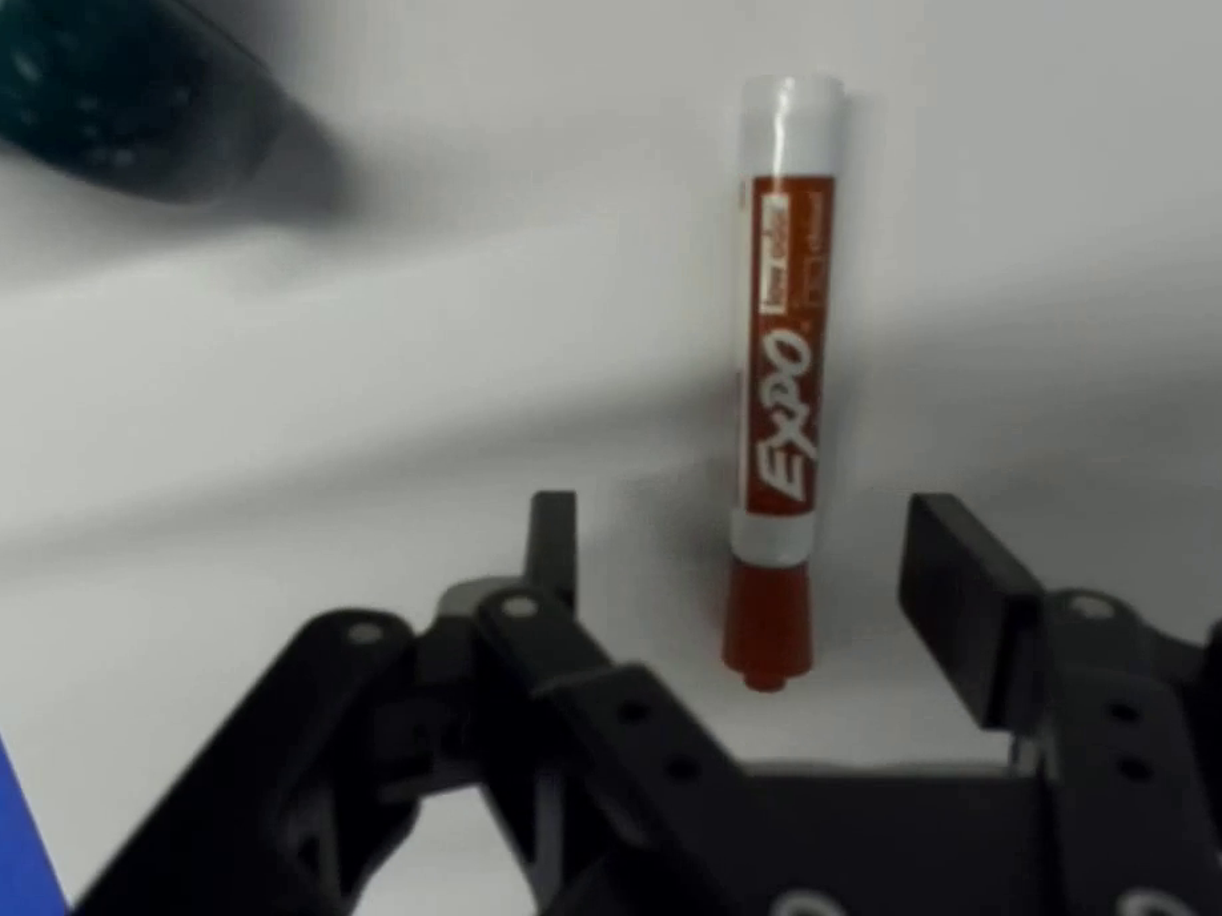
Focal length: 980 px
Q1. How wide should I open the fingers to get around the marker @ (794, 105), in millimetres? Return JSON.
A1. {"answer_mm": 16}

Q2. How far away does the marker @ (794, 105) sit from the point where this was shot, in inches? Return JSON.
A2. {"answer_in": 7.4}

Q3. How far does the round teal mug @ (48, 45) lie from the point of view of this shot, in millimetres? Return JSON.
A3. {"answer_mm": 110}

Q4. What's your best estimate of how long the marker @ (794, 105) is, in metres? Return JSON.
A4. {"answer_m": 0.127}

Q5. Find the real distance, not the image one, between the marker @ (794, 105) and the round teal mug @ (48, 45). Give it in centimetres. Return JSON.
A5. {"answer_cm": 13.0}

